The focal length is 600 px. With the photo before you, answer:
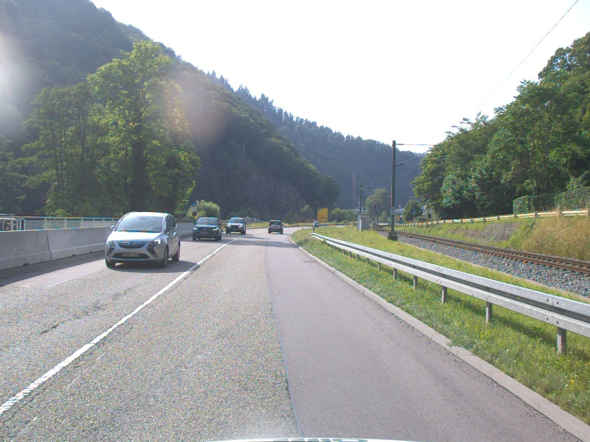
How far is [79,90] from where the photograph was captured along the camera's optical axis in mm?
56309

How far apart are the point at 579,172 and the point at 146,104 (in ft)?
128

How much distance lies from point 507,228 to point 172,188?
36.5 m

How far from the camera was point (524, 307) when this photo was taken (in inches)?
282

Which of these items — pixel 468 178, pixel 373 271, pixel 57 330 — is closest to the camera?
pixel 57 330

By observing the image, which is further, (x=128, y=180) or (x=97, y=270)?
(x=128, y=180)

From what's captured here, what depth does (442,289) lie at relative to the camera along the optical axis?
10.7 meters

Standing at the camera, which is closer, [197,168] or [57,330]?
[57,330]

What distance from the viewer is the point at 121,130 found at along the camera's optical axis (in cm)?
5512

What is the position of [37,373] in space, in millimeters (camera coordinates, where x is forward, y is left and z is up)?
(5850, 2537, -1437)

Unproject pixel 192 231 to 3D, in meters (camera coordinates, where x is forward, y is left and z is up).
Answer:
(50.52, 8.70, -0.84)

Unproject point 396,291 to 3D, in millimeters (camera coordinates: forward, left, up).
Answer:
(11864, -2027, -1335)

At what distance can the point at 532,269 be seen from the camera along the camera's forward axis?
1974 cm

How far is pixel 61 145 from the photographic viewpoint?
54.3 metres

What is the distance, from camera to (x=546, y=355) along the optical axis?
619 centimetres

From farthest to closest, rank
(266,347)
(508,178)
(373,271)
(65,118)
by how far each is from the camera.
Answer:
(65,118)
(508,178)
(373,271)
(266,347)

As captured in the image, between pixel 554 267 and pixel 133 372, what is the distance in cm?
1726

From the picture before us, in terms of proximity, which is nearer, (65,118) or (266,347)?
(266,347)

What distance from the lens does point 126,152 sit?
66016 millimetres

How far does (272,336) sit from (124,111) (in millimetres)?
54405

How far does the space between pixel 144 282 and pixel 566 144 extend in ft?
139

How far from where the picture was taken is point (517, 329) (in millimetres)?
7904

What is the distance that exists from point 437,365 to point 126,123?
199 ft
